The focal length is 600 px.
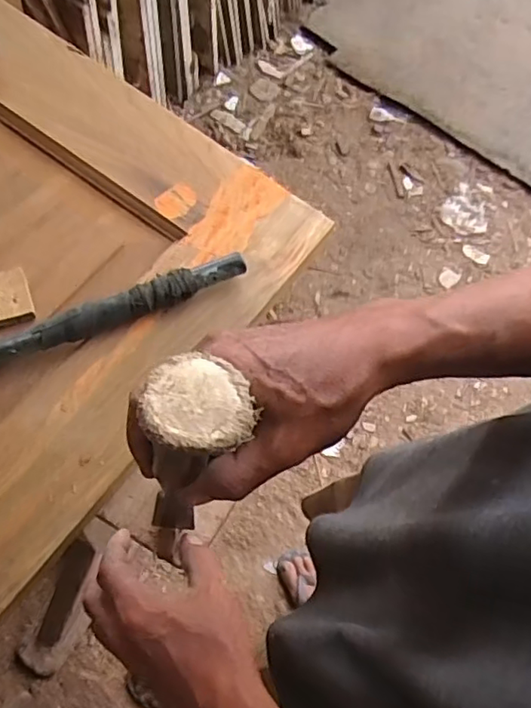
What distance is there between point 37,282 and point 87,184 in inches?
4.93

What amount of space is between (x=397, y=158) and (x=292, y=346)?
169.4cm

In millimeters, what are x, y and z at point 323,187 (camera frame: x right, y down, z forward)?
(168, -480, 1823)

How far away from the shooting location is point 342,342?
0.320 metres

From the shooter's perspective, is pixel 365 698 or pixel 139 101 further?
pixel 139 101

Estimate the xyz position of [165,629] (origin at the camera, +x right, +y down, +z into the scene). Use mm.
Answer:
(-63, 175, 365)

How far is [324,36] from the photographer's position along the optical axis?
6.929 feet

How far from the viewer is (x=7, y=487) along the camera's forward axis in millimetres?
484

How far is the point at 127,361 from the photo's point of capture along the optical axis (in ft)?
1.820

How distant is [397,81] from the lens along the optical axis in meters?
1.972

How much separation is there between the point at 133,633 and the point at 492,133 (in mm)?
1927

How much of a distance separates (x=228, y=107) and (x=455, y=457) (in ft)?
5.520

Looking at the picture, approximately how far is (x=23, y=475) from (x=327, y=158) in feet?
5.109

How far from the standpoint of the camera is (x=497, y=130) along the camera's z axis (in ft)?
6.323

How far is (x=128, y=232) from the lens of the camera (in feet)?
2.041

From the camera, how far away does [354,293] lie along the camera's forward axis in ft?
5.190

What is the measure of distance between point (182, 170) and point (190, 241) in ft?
0.319

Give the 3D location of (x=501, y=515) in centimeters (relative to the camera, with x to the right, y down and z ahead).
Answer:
(11.5, 7.9, 29.3)

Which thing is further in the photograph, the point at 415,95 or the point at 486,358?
the point at 415,95

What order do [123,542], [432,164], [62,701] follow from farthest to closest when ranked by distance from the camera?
[432,164] → [62,701] → [123,542]

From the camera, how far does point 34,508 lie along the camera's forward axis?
48.0 cm

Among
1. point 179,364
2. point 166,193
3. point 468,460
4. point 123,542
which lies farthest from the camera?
point 166,193
